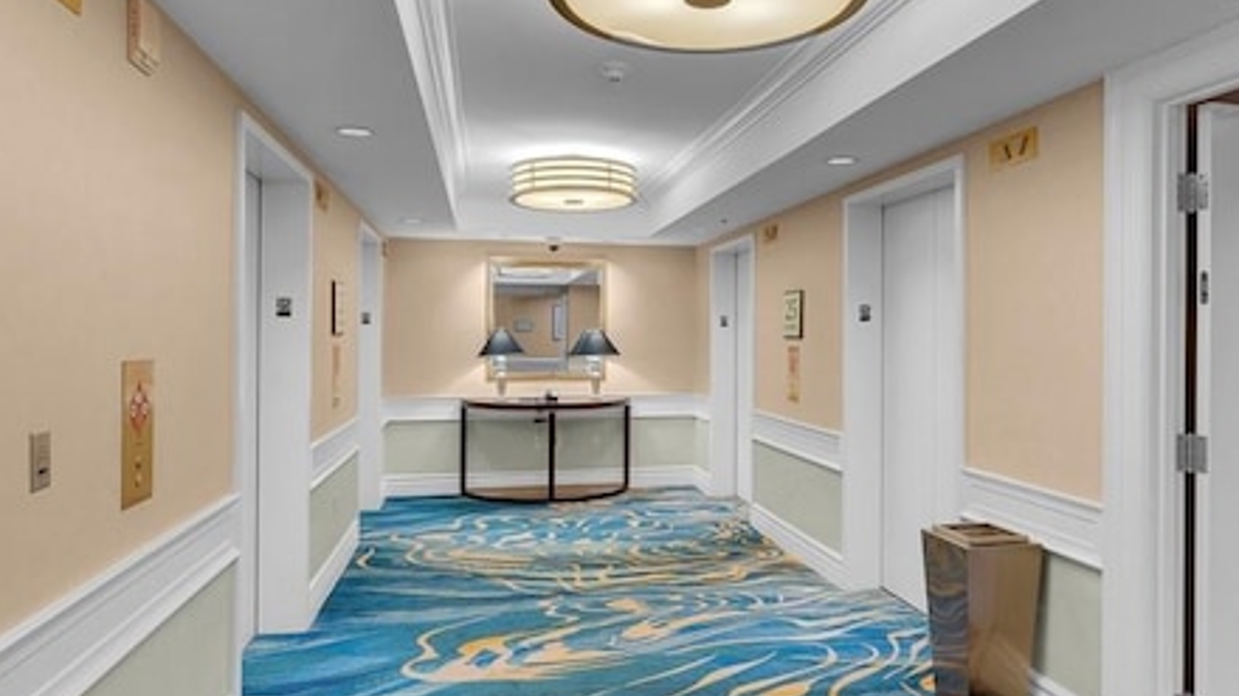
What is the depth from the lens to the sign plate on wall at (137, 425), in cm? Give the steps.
Opposite edges: (138, 360), (137, 506)
Real size parallel to the image plane ≈ 37.0 cm
Size in pixels = √((138 − 137)² + (506 − 360)²) = 146 px
Focal length ≈ 910 px
Distance from the camera = focal length × real size ÷ size in pixels = 910 × 37.0 ÷ 146 = 230.6 cm
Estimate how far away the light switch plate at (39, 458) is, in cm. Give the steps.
Opposite edges: (40, 431), (39, 492)
Real size parallel to the image plane ≈ 12.3 cm
Size in pixels = √((40 − 39)² + (492 − 431)²) = 61 px
Distance from the camera = focal length × real size ÷ size in pixels = 910 × 12.3 ÷ 61 = 183.5 cm
